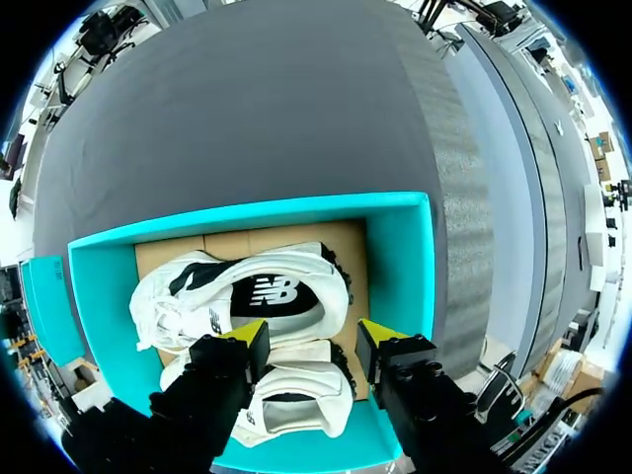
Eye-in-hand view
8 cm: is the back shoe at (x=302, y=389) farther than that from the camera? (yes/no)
Yes.
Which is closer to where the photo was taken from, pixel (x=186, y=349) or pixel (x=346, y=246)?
pixel (x=186, y=349)
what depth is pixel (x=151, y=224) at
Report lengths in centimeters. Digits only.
11.6
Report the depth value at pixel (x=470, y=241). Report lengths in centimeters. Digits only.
27.1
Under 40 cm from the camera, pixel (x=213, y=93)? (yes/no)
Yes.
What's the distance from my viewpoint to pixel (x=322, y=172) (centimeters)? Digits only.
25.6
